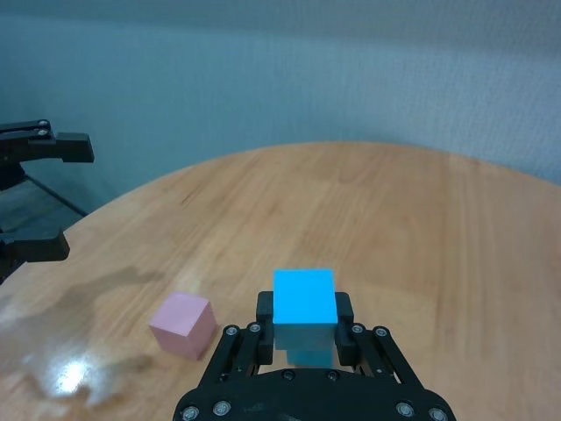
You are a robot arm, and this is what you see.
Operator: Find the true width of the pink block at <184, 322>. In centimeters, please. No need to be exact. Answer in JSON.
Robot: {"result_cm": 4}
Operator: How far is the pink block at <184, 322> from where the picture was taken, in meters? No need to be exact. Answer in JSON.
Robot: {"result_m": 0.22}
